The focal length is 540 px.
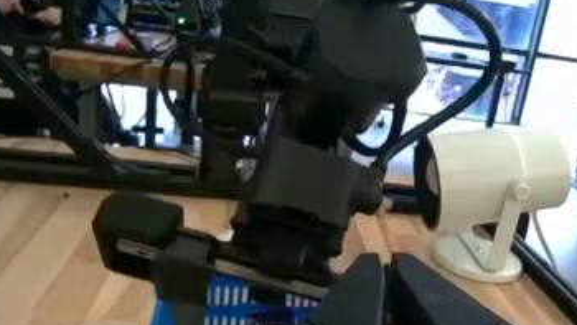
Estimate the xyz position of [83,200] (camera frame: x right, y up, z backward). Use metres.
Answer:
(-0.242, -0.046, -0.665)

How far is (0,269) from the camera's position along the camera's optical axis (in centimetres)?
49.8

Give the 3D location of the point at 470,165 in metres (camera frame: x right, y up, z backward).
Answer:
(0.190, -0.003, -0.545)

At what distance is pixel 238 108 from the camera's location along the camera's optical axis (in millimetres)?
662

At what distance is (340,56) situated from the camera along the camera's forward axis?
0.870 feet

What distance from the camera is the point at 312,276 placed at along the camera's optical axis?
28.8 centimetres

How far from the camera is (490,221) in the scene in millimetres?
570

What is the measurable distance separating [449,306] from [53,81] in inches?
72.44

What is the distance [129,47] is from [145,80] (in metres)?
0.22

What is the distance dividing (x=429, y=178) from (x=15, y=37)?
64.45 inches

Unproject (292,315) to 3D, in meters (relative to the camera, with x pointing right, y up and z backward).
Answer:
(0.004, -0.120, -0.419)

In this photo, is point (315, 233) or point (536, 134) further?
point (536, 134)

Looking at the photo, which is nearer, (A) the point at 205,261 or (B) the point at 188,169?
(A) the point at 205,261

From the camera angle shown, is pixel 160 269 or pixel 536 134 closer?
pixel 160 269

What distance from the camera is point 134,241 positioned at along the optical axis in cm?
27.3

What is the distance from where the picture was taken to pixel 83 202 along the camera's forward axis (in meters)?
0.66

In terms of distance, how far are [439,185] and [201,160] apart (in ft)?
1.03

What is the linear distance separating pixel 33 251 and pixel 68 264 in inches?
1.70

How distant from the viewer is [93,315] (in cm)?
44.6

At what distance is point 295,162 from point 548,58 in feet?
15.00

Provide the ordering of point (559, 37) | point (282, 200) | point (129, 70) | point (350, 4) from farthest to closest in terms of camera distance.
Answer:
point (559, 37) → point (129, 70) → point (350, 4) → point (282, 200)

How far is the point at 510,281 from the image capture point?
22.41 inches

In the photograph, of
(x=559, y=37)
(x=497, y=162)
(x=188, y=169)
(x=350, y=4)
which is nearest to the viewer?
(x=350, y=4)
